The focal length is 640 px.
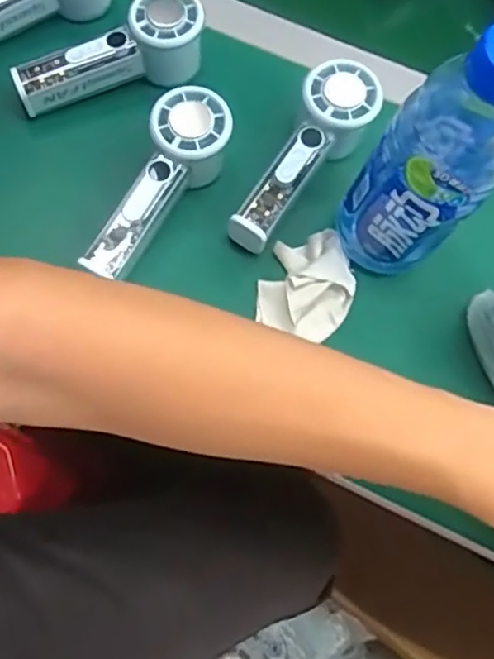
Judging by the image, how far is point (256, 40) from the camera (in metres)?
0.537

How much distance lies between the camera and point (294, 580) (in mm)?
574

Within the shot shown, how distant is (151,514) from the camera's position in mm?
573

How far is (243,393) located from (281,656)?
50.5 centimetres

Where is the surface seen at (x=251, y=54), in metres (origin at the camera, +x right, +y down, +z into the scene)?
(0.004, -0.239, 0.528)

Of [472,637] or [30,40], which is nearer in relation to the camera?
[30,40]

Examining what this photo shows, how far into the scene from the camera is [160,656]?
1.679ft

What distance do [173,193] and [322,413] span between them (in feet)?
0.731

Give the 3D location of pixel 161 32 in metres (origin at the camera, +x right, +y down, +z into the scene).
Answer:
(-0.063, -0.222, 0.447)

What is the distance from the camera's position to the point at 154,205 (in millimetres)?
433

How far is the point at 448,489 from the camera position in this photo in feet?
1.031

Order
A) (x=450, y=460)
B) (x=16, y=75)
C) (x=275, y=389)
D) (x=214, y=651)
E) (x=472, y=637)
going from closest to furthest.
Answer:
(x=275, y=389)
(x=450, y=460)
(x=16, y=75)
(x=214, y=651)
(x=472, y=637)

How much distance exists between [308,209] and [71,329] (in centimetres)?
29.2

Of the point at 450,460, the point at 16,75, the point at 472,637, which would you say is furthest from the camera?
the point at 472,637

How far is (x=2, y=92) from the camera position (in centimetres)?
47.3

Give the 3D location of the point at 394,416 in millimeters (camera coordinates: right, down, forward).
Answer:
(64, 36, 300)

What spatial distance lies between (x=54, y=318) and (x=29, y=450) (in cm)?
44.7

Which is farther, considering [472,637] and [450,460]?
[472,637]

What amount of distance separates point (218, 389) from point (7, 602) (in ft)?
1.088

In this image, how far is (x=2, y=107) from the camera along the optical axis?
481mm

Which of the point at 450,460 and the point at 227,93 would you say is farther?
the point at 227,93

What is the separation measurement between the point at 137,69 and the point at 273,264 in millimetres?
187

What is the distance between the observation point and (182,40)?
0.451 metres
